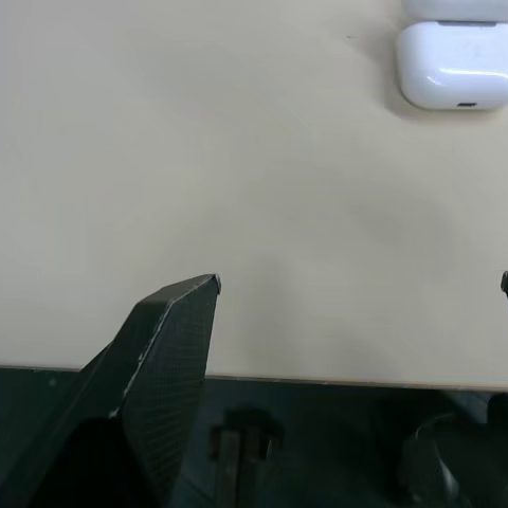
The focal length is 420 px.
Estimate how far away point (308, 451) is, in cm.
83.1
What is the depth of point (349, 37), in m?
0.179
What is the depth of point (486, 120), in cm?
17.1
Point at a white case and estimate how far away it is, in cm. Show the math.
Position in the image: (454, 66)
Endpoints: (460, 108), (461, 24)
Apparent size = √((461 - 460)² + (108 - 24)²) = 84 px
True size ≈ 3.2 cm
Depth = focal length · true size / apparent size = 420 · 3.2 / 84 = 16.0 cm
